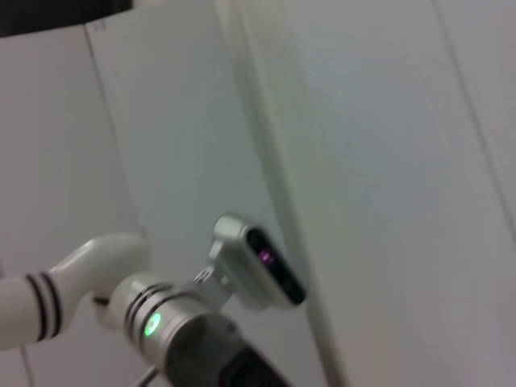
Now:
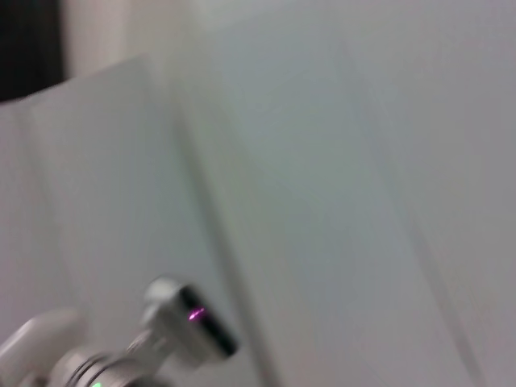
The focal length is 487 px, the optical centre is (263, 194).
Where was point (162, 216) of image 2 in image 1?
[224, 149]
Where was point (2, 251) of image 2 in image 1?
[67, 164]
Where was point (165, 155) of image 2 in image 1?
[234, 86]
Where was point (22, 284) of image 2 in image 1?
[85, 199]
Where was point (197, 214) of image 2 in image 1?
[260, 151]
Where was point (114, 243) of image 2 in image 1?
[174, 170]
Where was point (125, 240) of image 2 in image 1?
[185, 169]
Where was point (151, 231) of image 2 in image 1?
[212, 163]
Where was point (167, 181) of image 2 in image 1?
[233, 114]
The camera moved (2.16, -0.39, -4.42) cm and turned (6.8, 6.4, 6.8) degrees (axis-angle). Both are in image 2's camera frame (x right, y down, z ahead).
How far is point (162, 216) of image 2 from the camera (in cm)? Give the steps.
In image 1: (224, 149)
Lens distortion: small
Without the rotation = (224, 149) rotated by (-6.8, -6.4, -6.8) degrees = (167, 215)
Disparity in x = 167 - 162 = 5 px, too small to triangulate
Depth by eye ≈ 117.2 cm
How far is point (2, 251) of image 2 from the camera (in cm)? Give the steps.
In image 1: (67, 164)
Lens distortion: small
Without the rotation = (67, 164) rotated by (-6.8, -6.4, -6.8) degrees = (1, 250)
Disparity in x = 1 - 2 = -1 px, too small to triangulate
Depth by eye ≈ 115.7 cm
